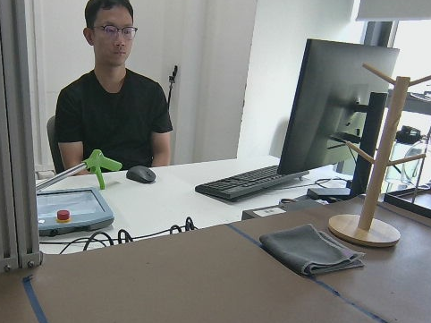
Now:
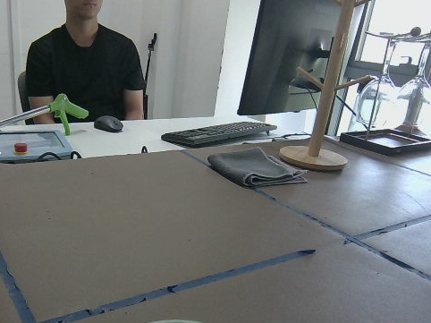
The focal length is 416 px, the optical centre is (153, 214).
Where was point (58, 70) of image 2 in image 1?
[88, 116]
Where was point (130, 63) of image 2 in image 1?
[158, 107]
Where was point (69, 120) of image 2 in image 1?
[103, 172]
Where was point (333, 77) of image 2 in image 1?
[384, 155]
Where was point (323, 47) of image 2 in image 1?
[360, 101]
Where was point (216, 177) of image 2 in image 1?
[272, 262]
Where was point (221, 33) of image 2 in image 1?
[244, 68]
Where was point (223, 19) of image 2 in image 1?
[246, 54]
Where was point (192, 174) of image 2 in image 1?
[247, 260]
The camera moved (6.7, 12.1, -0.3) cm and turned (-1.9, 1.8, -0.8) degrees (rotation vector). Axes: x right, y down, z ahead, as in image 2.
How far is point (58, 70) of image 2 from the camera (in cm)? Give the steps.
In image 1: (88, 116)
Lens distortion: small
With the camera's turn undone = (88, 116) rotated by (1.9, -1.8, 0.8) degrees = (75, 100)
Disparity in y = 100 - 70 = 30 px
Pixels from centre = 100 - 214 = -114 px
Depth = (focal length * move down - pixels from centre * move ahead) / disparity = (416 * 12.1 - (-114) * (-0.3)) / 30 = (5033.6 - 34.2) / 30 = 4999.4 / 30 = 166.6 cm
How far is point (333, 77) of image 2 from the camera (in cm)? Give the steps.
In image 1: (384, 155)
Lens distortion: small
With the camera's turn undone = (384, 155) rotated by (1.9, -1.8, 0.8) degrees = (369, 145)
Disparity in y = 145 - 77 = 68 px
Pixels from centre = 145 - 214 = -69 px
Depth = (focal length * move down - pixels from centre * move ahead) / disparity = (416 * 12.1 - (-69) * (-0.3)) / 68 = (5033.6 - 20.7) / 68 = 5012.9 / 68 = 73.7 cm
